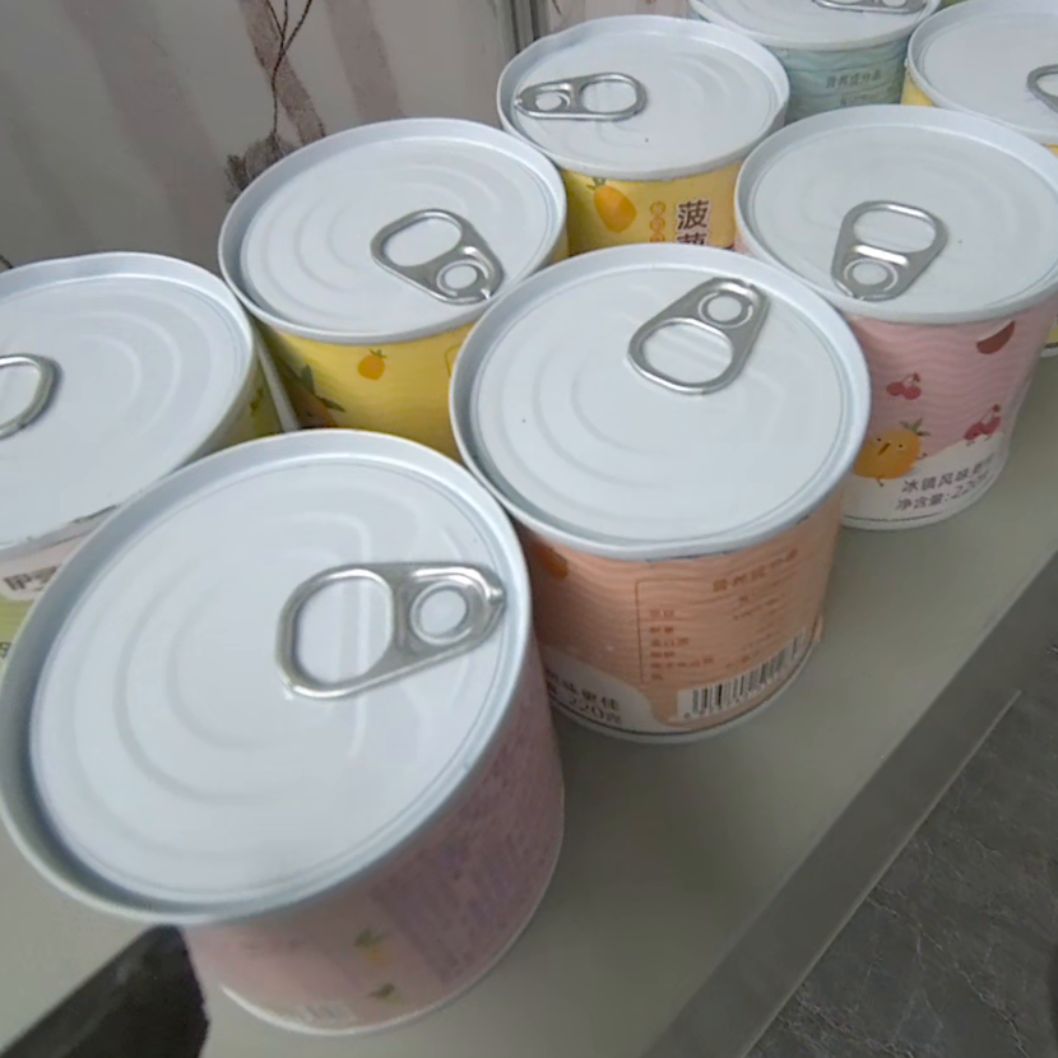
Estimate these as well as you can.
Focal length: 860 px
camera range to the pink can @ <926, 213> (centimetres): 18.7
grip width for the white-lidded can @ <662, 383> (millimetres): 63
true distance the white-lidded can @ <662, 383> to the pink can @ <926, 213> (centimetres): 7.5
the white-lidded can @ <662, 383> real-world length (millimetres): 92
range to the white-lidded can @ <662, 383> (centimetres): 15.8
